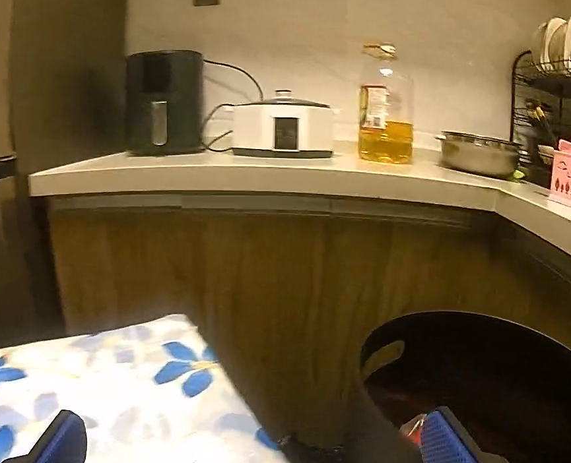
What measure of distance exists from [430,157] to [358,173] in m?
0.64

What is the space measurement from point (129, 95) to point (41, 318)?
63.2 centimetres

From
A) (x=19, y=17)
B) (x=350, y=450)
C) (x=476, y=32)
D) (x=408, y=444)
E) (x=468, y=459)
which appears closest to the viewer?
(x=468, y=459)

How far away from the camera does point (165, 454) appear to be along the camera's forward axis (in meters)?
0.27

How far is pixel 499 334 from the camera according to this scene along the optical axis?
1.154 ft

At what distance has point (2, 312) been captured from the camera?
0.72m

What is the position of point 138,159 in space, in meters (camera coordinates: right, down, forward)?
(-0.356, -0.187, 0.953)

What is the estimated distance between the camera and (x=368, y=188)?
75.7cm

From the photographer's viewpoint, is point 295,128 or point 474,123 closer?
point 295,128

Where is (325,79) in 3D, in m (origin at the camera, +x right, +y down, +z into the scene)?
(0.132, -0.489, 1.242)

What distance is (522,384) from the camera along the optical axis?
1.098 ft

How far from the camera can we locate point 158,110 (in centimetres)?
100.4

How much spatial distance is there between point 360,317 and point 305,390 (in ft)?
0.73

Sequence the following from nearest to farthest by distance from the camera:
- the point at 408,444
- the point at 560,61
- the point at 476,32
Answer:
the point at 408,444, the point at 560,61, the point at 476,32

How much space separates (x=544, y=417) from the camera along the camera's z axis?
0.30 metres

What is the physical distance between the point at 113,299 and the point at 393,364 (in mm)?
690

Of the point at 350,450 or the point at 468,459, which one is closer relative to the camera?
the point at 468,459

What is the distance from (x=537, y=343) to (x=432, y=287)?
0.50 meters

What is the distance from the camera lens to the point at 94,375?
36.5 cm

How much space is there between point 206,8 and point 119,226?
83.4cm

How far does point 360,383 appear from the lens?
25.1cm

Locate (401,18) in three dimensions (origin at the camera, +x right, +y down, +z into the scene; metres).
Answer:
(0.387, -0.716, 1.186)

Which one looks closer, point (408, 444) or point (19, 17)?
point (408, 444)
